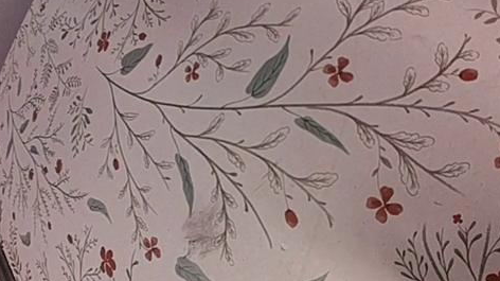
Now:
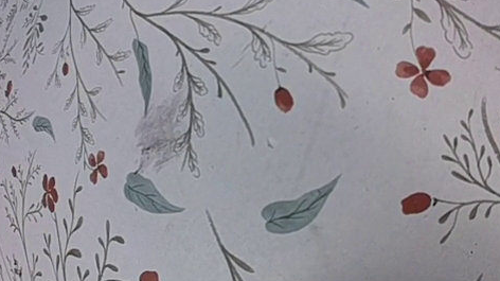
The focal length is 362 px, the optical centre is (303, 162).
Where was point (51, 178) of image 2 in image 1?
[108, 251]
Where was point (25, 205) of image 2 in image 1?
[83, 267]
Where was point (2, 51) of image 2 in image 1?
[48, 129]
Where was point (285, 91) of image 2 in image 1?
[292, 213]
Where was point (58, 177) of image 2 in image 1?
[116, 251]
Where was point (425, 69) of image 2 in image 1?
[386, 203]
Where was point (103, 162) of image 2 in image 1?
[156, 246]
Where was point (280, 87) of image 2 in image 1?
[288, 209]
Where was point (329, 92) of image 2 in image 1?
[322, 216]
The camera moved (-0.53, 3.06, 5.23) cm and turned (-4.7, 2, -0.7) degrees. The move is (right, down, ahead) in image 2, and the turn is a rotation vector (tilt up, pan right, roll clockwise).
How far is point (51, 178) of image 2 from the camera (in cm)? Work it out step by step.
Match in image 1: (108, 251)
Lens distortion: too large to triangulate
Depth ≈ 15.3 cm
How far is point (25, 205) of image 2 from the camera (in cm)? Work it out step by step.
Match in image 1: (83, 267)
Lens distortion: too large to triangulate
Depth ≈ 16.4 cm
